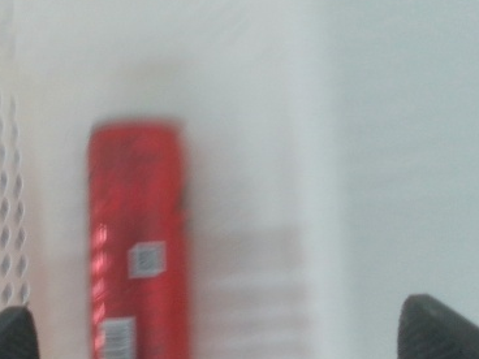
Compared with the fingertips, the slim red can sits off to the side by 3 cm to the left.
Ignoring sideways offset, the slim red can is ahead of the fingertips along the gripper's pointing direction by 14 cm.
